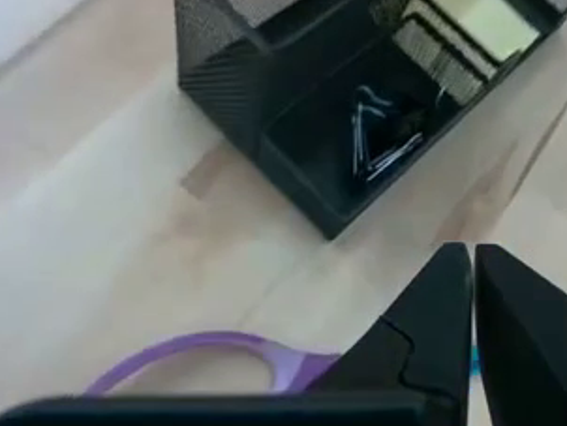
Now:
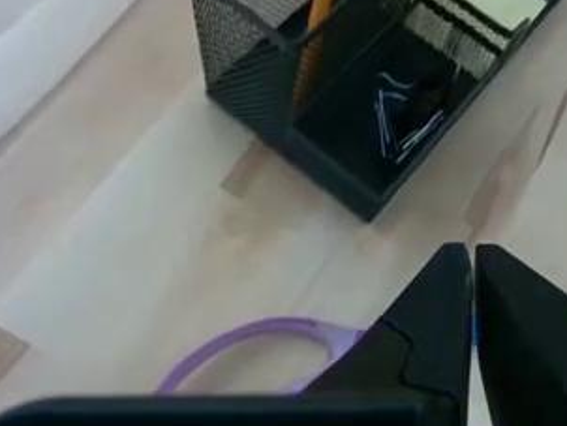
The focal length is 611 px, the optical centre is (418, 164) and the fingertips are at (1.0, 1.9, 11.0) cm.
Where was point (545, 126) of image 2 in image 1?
[522, 162]
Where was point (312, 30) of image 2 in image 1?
[296, 34]
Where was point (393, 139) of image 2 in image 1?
[366, 157]
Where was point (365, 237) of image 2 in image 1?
[324, 255]
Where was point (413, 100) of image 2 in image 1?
[393, 119]
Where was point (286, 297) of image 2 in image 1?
[233, 310]
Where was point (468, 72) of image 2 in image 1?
[451, 96]
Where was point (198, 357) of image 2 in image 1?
[126, 368]
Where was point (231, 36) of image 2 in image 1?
[210, 29]
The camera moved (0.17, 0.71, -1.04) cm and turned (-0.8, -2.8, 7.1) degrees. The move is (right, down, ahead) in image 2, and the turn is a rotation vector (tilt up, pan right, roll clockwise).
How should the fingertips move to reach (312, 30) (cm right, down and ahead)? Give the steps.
Match in image 1: (296, 34)
Lens distortion: small, but there's too little parallax to triangulate reliably
Depth by eye: about 23.7 cm
Right of the camera = (x - centre x) * depth / focal length = (312 - 418) * 23.7 / 611 = -4.1 cm
Down from the camera = (y - centre y) * depth / focal length = (30 - 164) * 23.7 / 611 = -5.2 cm
From the fingertips = (right, down, depth) - fingertips = (-4.1, -5.2, 23.7) - (1.0, 1.9, 11.0) = (-5.1, -7.1, 12.7) cm
Between the fingers? no
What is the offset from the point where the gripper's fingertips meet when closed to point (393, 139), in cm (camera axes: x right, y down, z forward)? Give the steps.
Match in image 1: (366, 157)
Lens distortion: small
Corrected for the turn = (366, 157) rotated by (0.8, 2.8, -7.1) degrees = (395, 153)
Shift in y = 153 - 139 = 14 px
Pixels from centre = 153 - 164 = -11 px
Depth = (focal length * move down - pixels from centre * move ahead) / shift = (611 * 0.71 - (-11) * (-1.04)) / 14 = (433.81 - 11.44) / 14 = 422.37 / 14 = 30.2 cm
Right of the camera = (x - centre x) * depth / focal length = (393 - 418) * 30.2 / 611 = -1.2 cm
Down from the camera = (y - centre y) * depth / focal length = (139 - 164) * 30.2 / 611 = -1.2 cm
From the fingertips = (right, down, depth) - fingertips = (-1.2, -1.2, 30.2) - (1.0, 1.9, 11.0) = (-2.2, -3.1, 19.2) cm
Between the fingers? no
